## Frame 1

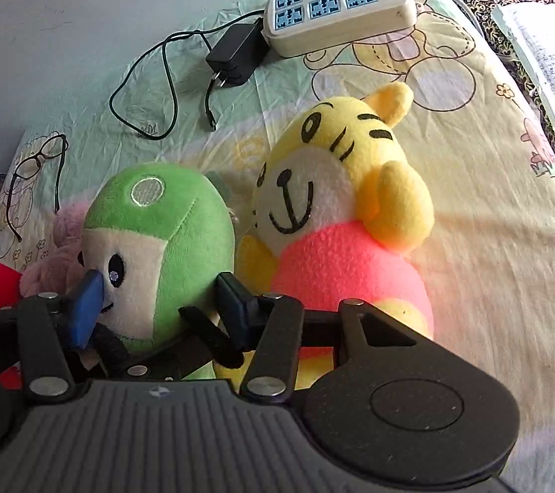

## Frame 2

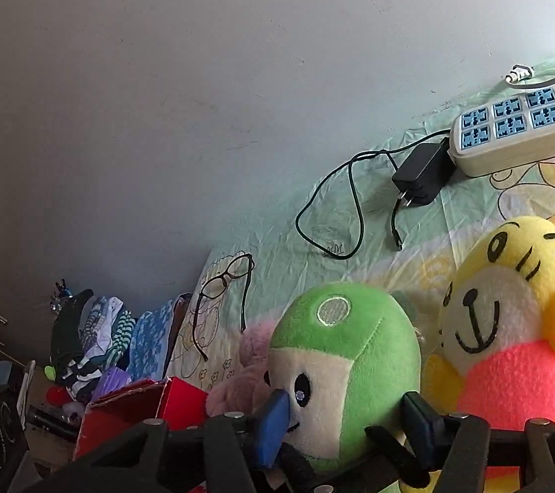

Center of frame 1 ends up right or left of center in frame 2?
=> right
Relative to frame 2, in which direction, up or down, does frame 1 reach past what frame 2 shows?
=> down
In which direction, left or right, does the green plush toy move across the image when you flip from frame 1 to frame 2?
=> right
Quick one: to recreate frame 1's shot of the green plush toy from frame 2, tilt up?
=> no
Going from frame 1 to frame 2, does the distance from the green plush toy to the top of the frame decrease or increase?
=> increase
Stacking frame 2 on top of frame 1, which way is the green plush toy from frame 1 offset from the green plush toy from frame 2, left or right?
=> left
